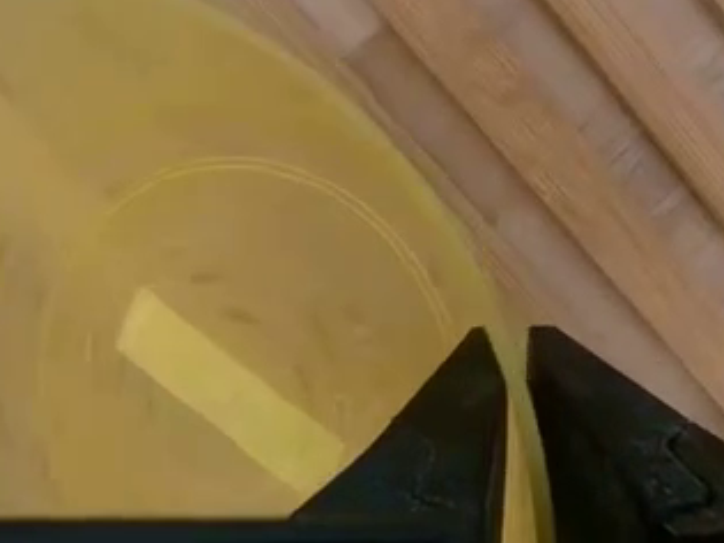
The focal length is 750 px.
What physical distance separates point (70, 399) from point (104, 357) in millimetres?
10

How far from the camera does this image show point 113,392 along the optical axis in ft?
0.50

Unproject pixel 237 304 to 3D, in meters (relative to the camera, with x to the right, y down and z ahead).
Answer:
(-0.024, 0.006, 0.149)

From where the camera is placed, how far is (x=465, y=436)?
0.07m

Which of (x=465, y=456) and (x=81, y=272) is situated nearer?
(x=465, y=456)

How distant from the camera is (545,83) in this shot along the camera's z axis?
5.86 inches

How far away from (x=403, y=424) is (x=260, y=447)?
84mm

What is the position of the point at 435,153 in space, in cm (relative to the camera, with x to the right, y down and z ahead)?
(1.5, -2.5, 15.2)

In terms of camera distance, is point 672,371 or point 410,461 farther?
point 672,371

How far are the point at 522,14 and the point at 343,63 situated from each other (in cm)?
3.8

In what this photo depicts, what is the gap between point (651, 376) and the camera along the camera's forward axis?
163 millimetres

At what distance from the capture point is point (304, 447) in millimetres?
151

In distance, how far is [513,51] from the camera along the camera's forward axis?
0.484ft

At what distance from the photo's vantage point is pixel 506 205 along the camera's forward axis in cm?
15.4

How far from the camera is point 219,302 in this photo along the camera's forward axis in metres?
0.15

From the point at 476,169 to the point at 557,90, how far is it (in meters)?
0.02

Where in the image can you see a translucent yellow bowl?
(56, 316)
